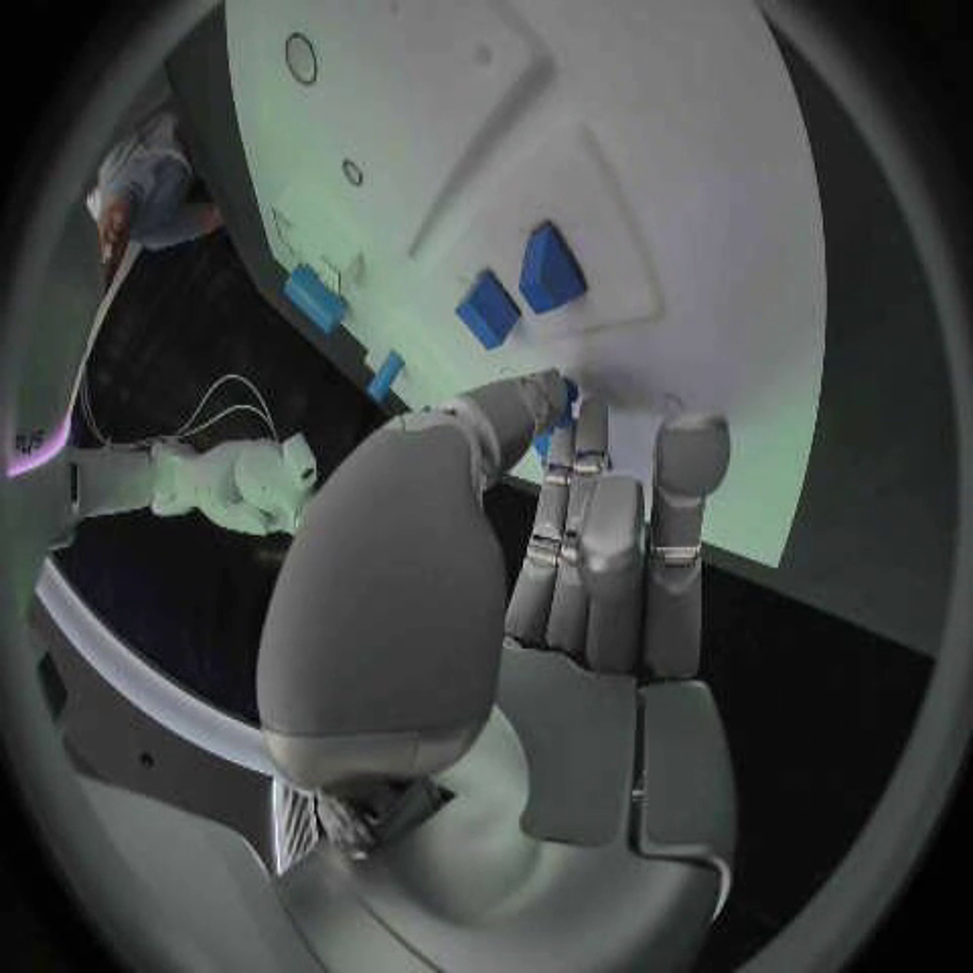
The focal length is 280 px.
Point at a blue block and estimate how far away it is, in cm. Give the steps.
Location: (552, 278)
Edge pixels: (529, 244), (565, 303)
Size in pixels = √((565 − 529)² + (303 − 244)²) = 69 px
True size ≈ 2.1 cm
Distance from the camera = focal length × true size ÷ size in pixels = 280 × 2.1 ÷ 69 = 8.5 cm
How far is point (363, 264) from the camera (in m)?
0.166
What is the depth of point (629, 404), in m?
0.132
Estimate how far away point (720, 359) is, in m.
0.076
